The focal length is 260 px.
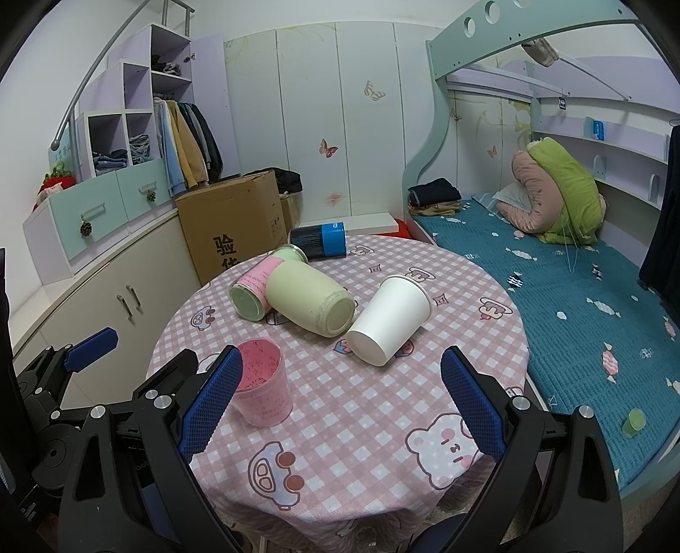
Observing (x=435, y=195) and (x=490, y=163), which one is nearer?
(x=435, y=195)

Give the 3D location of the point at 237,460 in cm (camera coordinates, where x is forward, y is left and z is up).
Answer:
(18.5, 9.4, -16.9)

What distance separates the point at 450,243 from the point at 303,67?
1.432 meters

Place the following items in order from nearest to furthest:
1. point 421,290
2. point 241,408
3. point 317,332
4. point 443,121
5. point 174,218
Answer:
point 241,408, point 421,290, point 317,332, point 174,218, point 443,121

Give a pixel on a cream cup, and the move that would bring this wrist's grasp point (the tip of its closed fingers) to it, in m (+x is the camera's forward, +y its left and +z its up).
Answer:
[313,302], offset (0.169, 0.031, 0.007)

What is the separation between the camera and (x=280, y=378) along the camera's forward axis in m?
0.204

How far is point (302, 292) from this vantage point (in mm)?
311

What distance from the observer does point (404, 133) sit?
1533 mm

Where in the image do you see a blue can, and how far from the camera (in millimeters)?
(319, 240), 501 millimeters

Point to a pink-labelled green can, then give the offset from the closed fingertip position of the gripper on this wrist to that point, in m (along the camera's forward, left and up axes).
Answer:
(255, 290), offset (0.214, 0.114, 0.017)

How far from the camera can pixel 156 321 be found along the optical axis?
87.7cm

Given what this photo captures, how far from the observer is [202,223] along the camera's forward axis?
108.3cm

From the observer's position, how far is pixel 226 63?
1227mm

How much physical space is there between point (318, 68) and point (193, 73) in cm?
86.2

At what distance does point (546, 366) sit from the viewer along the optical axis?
50.0 cm

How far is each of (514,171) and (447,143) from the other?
511mm

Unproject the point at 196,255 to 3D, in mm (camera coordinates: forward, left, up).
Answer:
(1168, 710, 102)

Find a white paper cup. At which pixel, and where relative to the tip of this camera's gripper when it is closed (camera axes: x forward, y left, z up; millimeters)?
(390, 324), offset (131, -51, -12)

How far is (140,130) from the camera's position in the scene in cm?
92.0

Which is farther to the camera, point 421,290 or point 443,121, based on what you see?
point 443,121

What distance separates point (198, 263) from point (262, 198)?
1.575ft

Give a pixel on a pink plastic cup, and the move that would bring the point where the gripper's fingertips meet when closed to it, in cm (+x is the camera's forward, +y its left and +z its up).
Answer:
(262, 386), offset (5.9, 6.1, -5.0)

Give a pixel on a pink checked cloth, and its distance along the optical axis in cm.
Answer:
[383, 409], 22.7 cm
